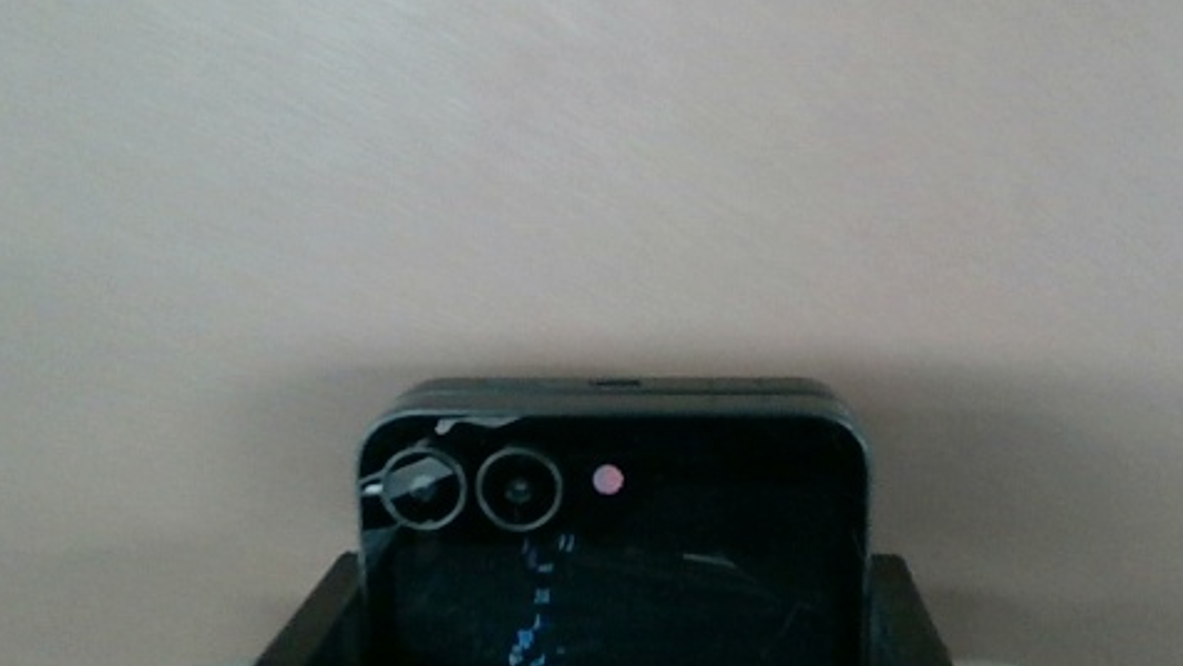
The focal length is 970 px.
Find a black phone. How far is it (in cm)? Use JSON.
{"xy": [615, 565], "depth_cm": 13.3}
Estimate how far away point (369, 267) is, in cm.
17.6
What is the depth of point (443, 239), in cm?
17.7
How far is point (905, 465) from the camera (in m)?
0.18
